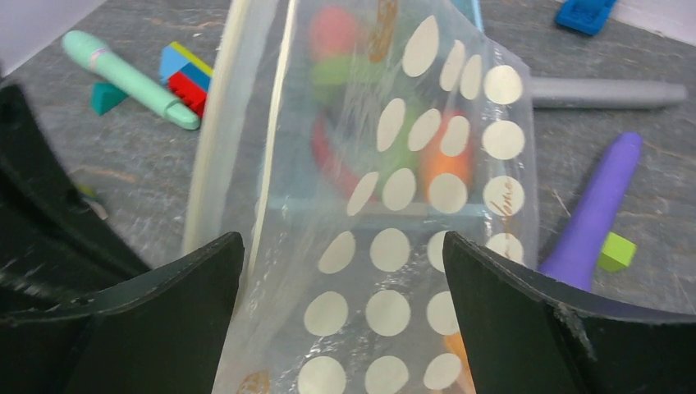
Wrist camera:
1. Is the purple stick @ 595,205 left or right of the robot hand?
Right
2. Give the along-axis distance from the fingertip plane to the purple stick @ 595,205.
12.4 cm
